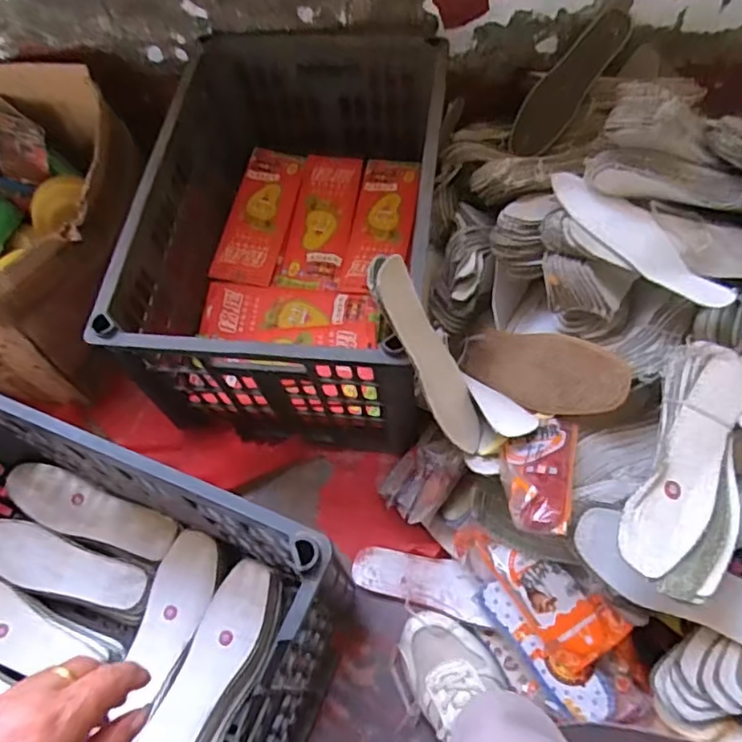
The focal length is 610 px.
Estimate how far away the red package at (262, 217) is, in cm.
90.5
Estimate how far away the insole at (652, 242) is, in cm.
61.0
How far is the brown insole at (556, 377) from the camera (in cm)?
64.1
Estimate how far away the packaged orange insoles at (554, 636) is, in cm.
64.5
